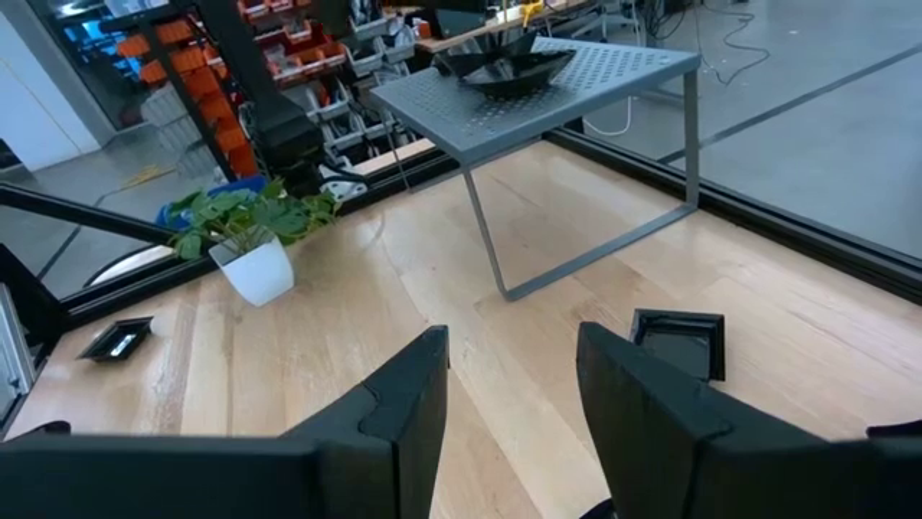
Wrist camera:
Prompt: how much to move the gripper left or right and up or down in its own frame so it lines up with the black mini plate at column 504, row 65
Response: right: 26 millimeters, then up: 75 millimeters

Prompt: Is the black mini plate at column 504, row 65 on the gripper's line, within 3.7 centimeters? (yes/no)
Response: no

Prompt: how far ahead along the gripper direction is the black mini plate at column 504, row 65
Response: 366 millimeters

